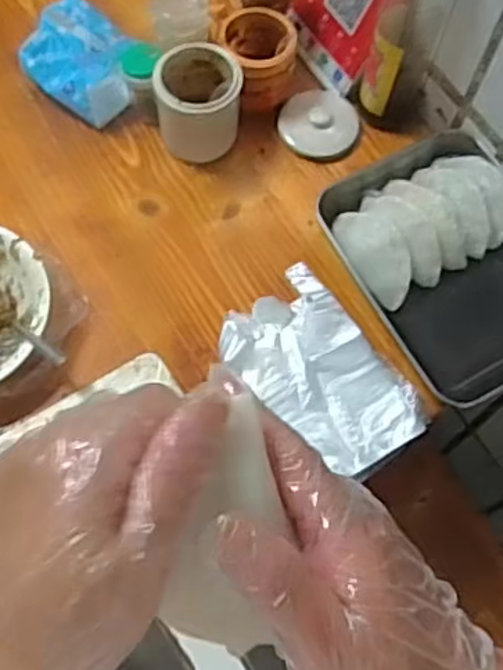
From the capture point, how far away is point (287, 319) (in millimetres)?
764

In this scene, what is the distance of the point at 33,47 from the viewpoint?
828 millimetres

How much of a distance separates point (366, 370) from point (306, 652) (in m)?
0.48

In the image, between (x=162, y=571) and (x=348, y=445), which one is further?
(x=348, y=445)

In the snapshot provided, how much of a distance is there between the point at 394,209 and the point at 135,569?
57.1cm

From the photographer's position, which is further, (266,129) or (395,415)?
(266,129)

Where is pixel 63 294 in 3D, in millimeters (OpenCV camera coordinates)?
(-179, -40, 749)

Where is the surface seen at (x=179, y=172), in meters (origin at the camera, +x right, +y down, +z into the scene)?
(-0.077, -0.175, 0.834)

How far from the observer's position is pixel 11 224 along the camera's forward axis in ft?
2.62

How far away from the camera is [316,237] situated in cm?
80.3

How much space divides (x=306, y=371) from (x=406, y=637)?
46.4 cm

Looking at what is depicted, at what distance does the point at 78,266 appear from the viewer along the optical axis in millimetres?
786

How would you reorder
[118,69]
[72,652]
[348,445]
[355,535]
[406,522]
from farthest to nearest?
[406,522]
[118,69]
[348,445]
[355,535]
[72,652]

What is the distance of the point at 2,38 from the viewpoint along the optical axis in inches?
35.06

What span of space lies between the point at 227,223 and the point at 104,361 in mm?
192

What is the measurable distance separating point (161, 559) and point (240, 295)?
52.3cm

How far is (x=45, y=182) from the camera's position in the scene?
82.4 cm

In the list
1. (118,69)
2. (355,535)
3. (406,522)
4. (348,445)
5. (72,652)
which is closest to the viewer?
(72,652)

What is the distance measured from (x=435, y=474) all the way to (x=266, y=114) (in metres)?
0.47

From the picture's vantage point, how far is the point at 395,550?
30.1cm

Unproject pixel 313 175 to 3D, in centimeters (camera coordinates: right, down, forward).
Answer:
(6.6, -17.1, 83.2)

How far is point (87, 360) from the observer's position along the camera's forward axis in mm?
746

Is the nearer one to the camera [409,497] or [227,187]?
[227,187]
